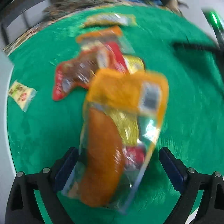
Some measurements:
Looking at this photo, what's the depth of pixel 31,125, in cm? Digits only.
13.5
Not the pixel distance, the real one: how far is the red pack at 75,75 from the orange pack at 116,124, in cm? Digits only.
9.6
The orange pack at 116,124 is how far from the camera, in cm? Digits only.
10.2
